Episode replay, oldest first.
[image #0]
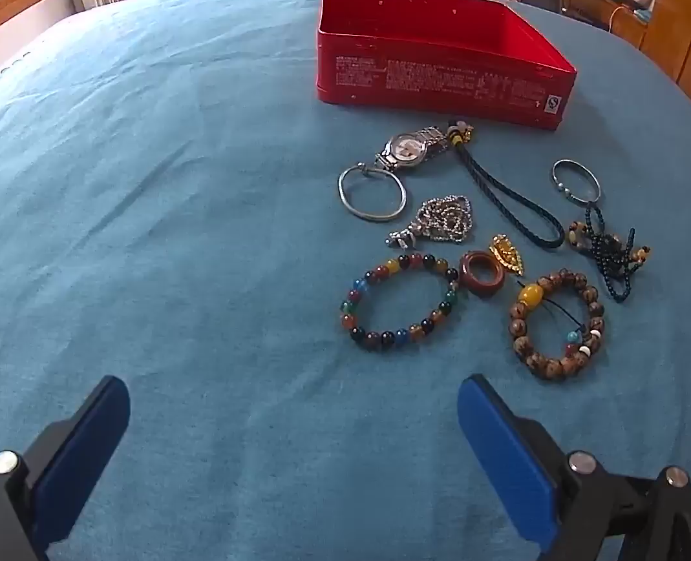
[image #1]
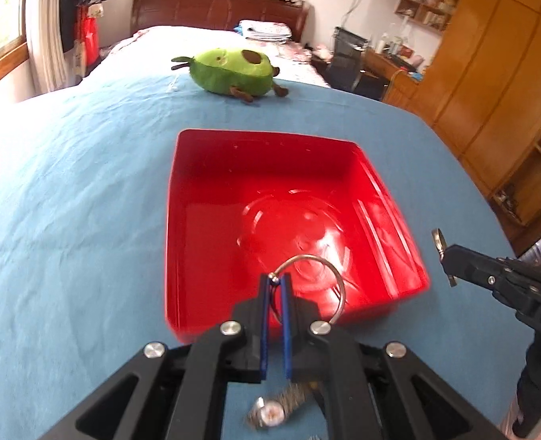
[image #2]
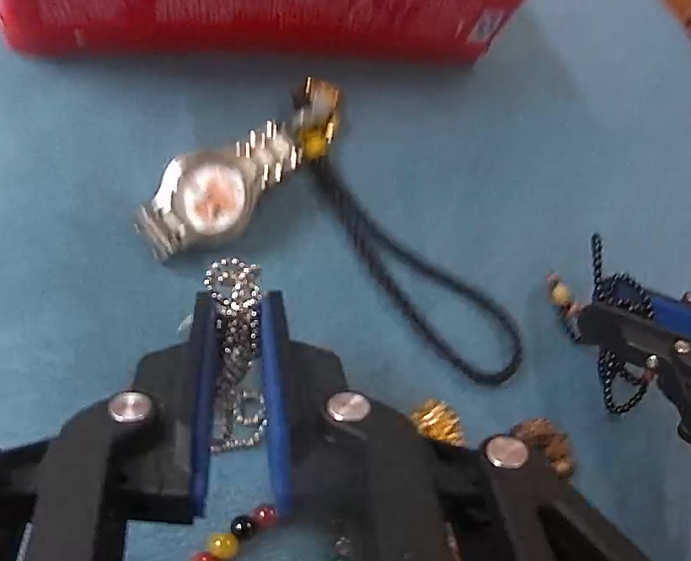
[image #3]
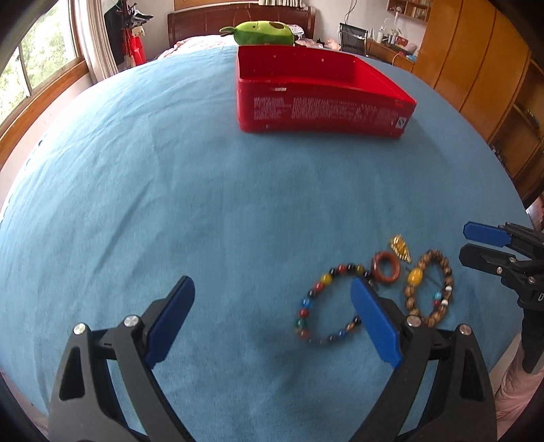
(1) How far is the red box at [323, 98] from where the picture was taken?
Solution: 20.3 cm.
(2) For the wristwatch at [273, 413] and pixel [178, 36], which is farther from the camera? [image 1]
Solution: Pixel [178, 36].
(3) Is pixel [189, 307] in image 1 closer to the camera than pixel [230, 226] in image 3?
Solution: No.
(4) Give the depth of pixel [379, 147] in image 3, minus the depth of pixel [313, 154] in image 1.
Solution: -8.8 cm.
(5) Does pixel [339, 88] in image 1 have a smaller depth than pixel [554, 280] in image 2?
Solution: No.
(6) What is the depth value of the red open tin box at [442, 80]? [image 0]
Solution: 30.7 cm.
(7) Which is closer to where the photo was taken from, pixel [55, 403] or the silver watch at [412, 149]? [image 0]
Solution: Pixel [55, 403].
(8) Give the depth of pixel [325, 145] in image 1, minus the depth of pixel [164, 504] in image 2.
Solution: 25.6 cm.
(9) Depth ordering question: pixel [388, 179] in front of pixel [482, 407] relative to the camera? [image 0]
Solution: No.
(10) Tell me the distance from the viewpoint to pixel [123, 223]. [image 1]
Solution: 24.6 cm.
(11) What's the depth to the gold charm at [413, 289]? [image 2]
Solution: 20.0 cm.
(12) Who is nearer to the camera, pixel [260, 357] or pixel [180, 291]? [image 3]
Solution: Pixel [180, 291].
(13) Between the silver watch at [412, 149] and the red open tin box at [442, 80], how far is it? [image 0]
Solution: 8.7 cm.
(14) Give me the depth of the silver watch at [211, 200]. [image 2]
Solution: 16.4 cm.
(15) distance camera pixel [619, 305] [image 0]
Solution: 23.0 cm.
